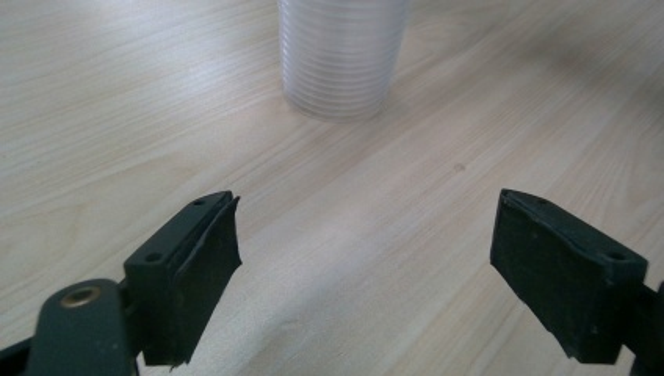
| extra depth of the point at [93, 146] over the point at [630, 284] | 12.0cm |
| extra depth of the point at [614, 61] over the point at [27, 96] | 7.8cm |
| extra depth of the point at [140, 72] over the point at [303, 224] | 5.3cm |
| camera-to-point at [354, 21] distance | 15.9cm |
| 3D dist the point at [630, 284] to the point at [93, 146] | 22.4cm |
